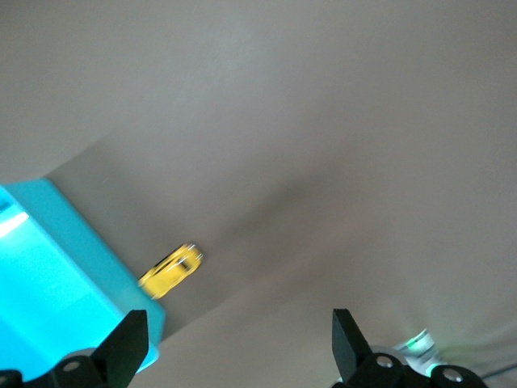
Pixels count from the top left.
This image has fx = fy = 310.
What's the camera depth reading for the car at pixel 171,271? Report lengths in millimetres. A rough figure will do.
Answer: 512
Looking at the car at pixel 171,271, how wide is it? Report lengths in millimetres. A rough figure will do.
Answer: 47
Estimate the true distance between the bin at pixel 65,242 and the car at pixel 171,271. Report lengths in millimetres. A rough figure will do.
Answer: 163
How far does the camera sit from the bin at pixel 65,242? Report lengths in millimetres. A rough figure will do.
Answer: 414
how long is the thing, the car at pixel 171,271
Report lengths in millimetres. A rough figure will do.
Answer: 116
